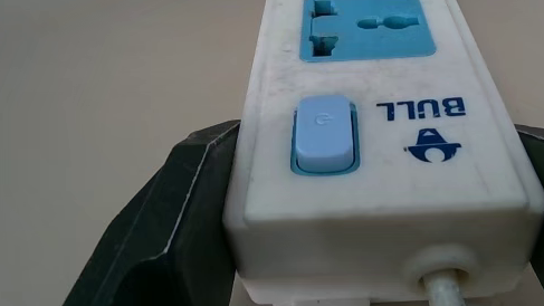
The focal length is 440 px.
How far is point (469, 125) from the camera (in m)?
0.082
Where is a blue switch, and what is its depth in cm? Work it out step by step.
Location: (323, 145)
Edge pixels: (294, 134), (354, 134)
Size in the image = 354 - 294 = 60 px
Actual size ≈ 1.1 cm
Distance = focal length · actual size / size in the image = 440 · 1.1 / 60 = 8.1 cm
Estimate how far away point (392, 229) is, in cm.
7.1
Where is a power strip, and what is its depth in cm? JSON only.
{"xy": [382, 173], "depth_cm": 7.4}
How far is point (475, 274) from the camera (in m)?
0.078
